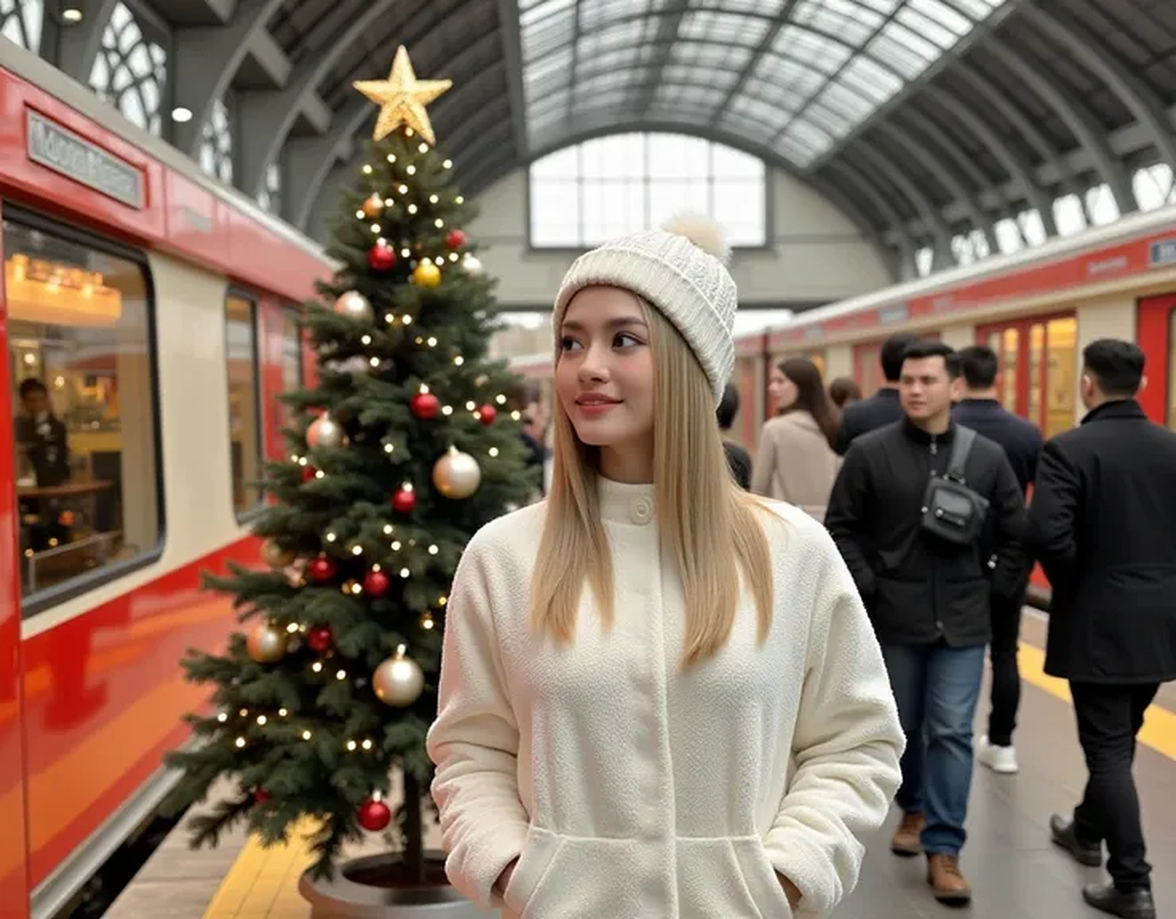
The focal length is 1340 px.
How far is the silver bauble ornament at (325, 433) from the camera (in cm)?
396.7
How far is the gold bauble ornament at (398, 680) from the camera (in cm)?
383.8
